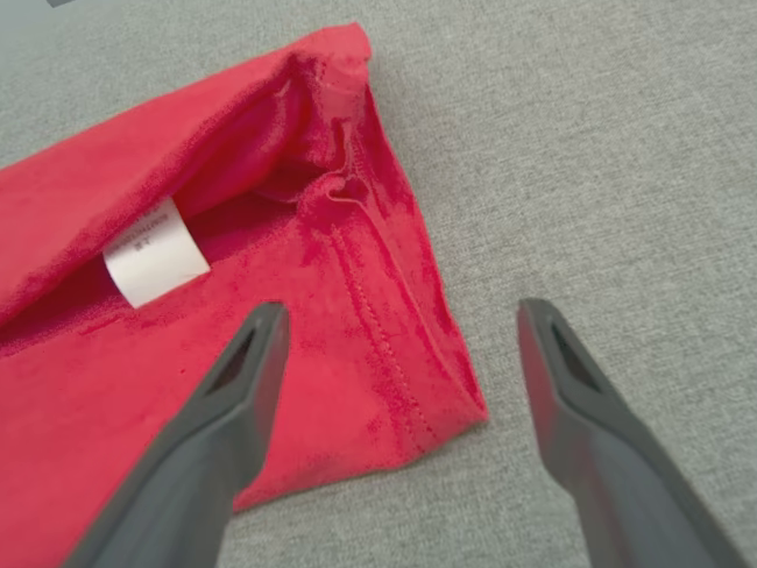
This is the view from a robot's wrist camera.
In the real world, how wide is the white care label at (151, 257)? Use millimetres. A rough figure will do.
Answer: 28 mm
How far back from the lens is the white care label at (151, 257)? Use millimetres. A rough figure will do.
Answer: 180 mm
